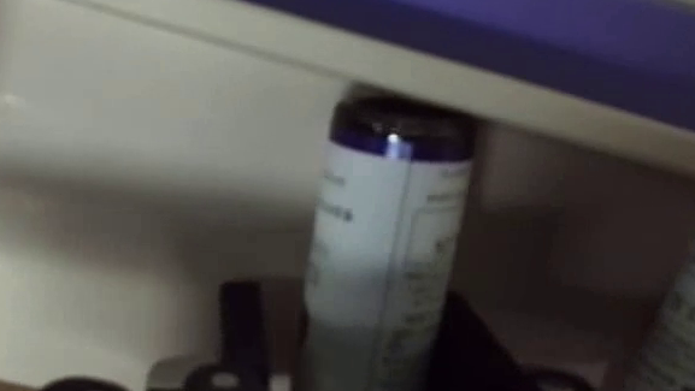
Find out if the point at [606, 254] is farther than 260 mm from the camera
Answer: no
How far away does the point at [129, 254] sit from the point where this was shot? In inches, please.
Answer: Somewhere near 6.3 in.
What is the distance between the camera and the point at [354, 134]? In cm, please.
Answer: 14.6 cm or so.
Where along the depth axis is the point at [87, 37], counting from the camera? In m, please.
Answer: Its depth is about 0.150 m.
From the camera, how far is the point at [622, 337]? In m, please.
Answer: The camera is 0.186 m from the point at [622, 337].
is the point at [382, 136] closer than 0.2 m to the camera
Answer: yes
